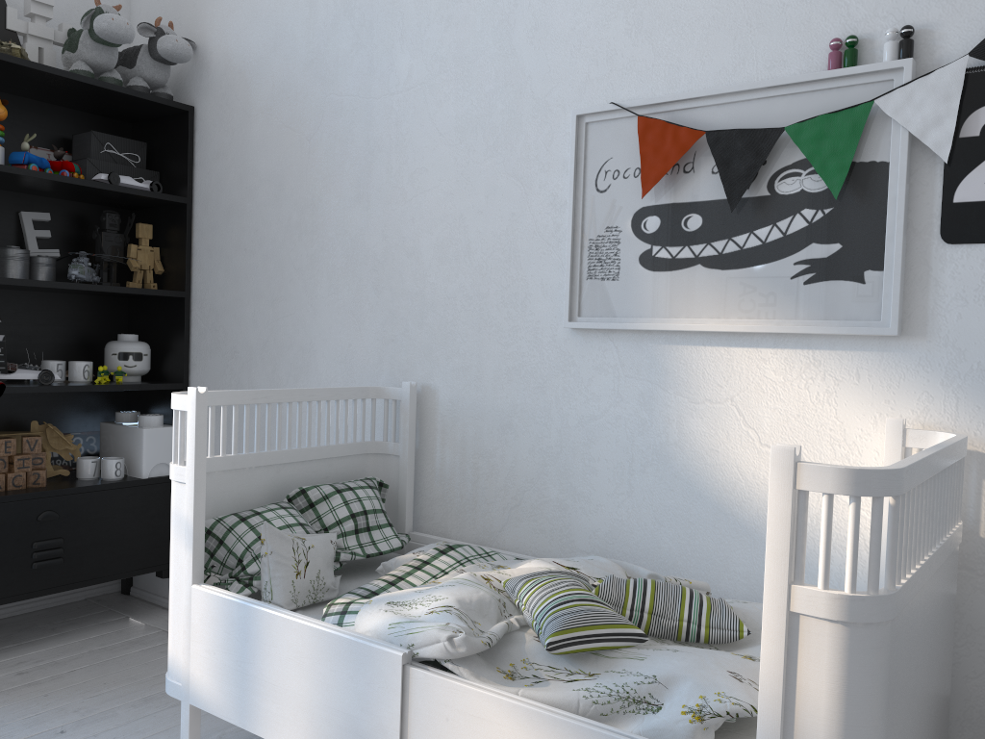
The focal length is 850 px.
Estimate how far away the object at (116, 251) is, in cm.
279.8
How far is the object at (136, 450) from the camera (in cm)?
284.6
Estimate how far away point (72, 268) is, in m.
2.610
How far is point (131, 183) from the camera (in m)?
2.668
